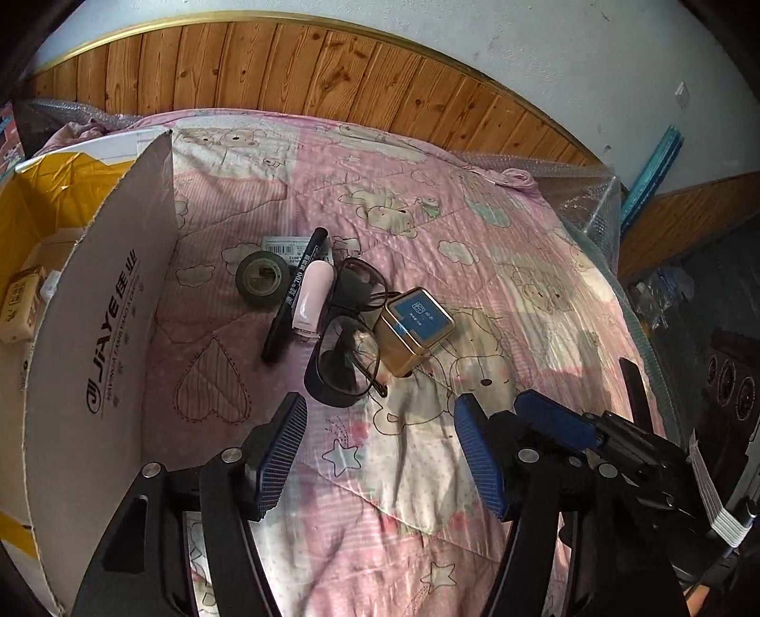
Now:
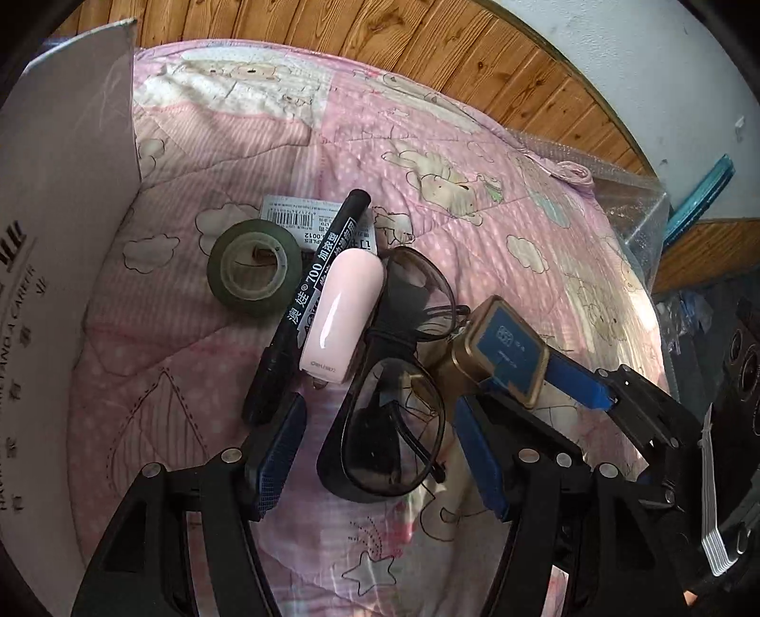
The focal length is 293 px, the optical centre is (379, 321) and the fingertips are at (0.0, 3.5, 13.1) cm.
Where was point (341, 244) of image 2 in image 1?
[311, 260]
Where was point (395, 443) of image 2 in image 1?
[352, 371]
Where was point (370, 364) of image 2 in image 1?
[329, 320]
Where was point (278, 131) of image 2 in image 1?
[264, 190]
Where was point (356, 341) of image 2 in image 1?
[321, 308]
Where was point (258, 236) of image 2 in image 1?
[262, 261]
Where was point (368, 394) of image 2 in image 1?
[333, 342]
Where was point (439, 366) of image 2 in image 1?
[376, 325]
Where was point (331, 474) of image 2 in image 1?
[311, 384]
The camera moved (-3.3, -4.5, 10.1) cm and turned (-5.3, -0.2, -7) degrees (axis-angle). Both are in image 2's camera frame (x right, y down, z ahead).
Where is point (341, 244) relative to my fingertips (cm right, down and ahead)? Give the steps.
Match in image 1: (311, 260)
Lens distortion: too large to triangulate
Depth by eye ≈ 14.3 cm
Right of the camera = (x - centre x) * depth / focal length = (341 - 379) * 14.3 / 293 = -1.9 cm
Down from the camera = (y - centre y) * depth / focal length = (244 - 321) * 14.3 / 293 = -3.8 cm
From the fingertips = (right, down, depth) - fingertips = (-1.9, -3.8, 14.3) - (0.0, 3.5, 13.1) = (-1.9, -7.3, 1.2) cm
Between the fingers? no
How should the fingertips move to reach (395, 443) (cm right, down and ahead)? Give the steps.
Match in image 1: (352, 371)
Lens distortion: too large to triangulate
Depth by eye ≈ 13.0 cm
Right of the camera ≈ 0.8 cm
Down from the camera ≈ 5.8 cm
From the fingertips = (right, down, depth) - fingertips = (0.8, 5.8, 13.0) - (0.0, 3.5, 13.1) = (0.8, 2.3, -0.1) cm
Between the fingers? no
